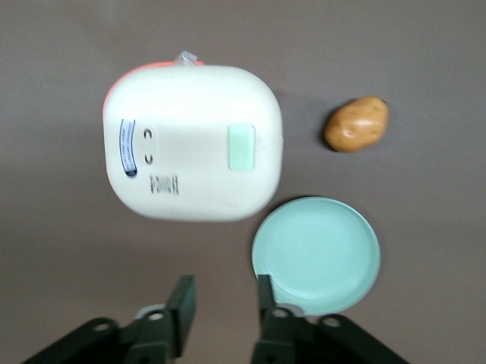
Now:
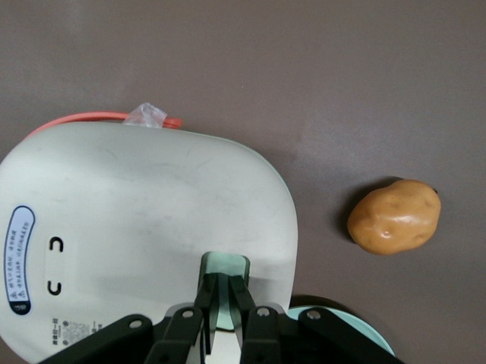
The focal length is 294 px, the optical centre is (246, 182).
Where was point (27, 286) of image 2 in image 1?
[134, 160]
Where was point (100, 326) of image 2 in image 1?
[176, 177]
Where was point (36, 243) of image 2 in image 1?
[137, 135]
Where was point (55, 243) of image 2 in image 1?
[147, 133]
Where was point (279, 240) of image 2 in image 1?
[269, 115]
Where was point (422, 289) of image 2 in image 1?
[386, 179]
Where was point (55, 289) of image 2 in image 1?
[149, 159]
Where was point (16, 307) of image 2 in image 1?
[129, 173]
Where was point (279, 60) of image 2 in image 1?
[263, 23]
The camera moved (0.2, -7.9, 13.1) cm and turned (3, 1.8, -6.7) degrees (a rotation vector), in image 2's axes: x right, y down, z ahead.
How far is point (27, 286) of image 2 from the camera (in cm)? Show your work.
In image 1: (134, 160)
Lens distortion: small
Corrected for the turn = (134, 160) rotated by (-3, -1.8, 6.7) degrees = (126, 162)
Disparity in y = 162 − 286 = -124 px
Pixels from centre = 162 − 182 = -20 px
Depth = (focal length × move down − pixels from centre × move ahead) / disparity = (294 × (-7.9) − (-20) × 13.1) / (-124) = (-2322.6 − (-262)) / (-124) = -2060.6 / (-124) = 16.6 cm
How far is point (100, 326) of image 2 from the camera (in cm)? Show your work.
In image 1: (176, 177)
Lens distortion: small
Corrected for the turn = (176, 177) rotated by (-3, -1.8, 6.7) degrees = (166, 184)
Disparity in y = 184 − 326 = -142 px
Pixels from centre = 184 − 182 = 2 px
Depth = (focal length × move down − pixels from centre × move ahead) / disparity = (294 × (-7.9) − 2 × 13.1) / (-142) = (-2322.6 − 26.2) / (-142) = -2348.8 / (-142) = 16.5 cm
